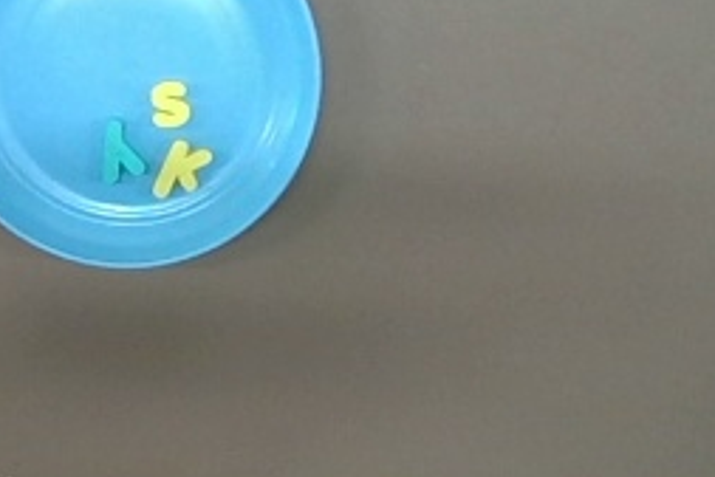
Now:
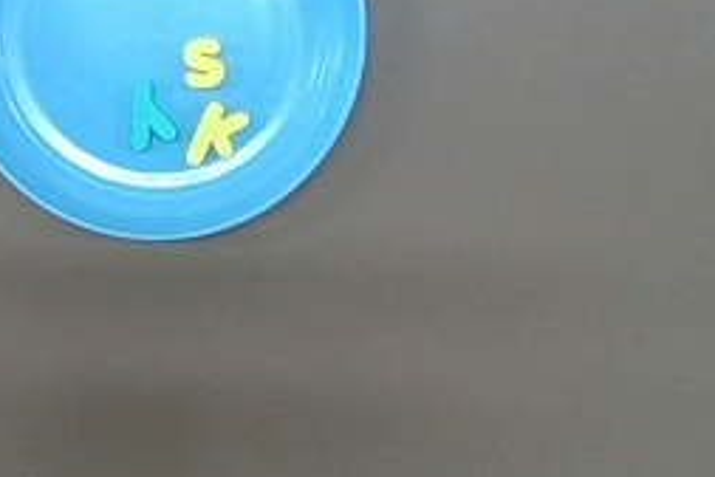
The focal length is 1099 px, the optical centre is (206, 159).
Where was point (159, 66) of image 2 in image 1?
[129, 105]
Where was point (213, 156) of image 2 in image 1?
[178, 190]
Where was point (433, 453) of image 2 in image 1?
[378, 458]
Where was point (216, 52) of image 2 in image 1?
[182, 94]
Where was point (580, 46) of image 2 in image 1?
[521, 91]
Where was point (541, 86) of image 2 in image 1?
[483, 127]
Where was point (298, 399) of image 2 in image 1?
[255, 409]
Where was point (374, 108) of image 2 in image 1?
[329, 146]
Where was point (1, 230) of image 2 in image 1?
out of view
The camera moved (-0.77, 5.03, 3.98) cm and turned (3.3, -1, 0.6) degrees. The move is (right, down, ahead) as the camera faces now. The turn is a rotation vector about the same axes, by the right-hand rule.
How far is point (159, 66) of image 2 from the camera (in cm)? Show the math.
Match in image 1: (129, 105)
Lens distortion: small
Without the rotation = (129, 105) rotated by (-3.3, 1, -0.6) degrees = (148, 169)
Shift in y = 169 - 66 = 103 px
Pixels from centre = 169 - 159 = 10 px
Depth = (focal length * move down - pixels from centre * move ahead) / shift = (1099 * 5.03 - 10 * 3.98) / 103 = (5527.97 - 39.8) / 103 = 5488.17 / 103 = 53.3 cm
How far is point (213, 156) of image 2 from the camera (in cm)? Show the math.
Match in image 1: (178, 190)
Lens distortion: small
Without the rotation = (178, 190) rotated by (-3.3, 1, -0.6) degrees = (198, 254)
Shift in y = 254 - 156 = 98 px
Pixels from centre = 254 - 159 = 95 px
Depth = (focal length * move down - pixels from centre * move ahead) / shift = (1099 * 5.03 - 95 * 3.98) / 98 = (5527.97 - 378.1) / 98 = 5149.87 / 98 = 52.5 cm
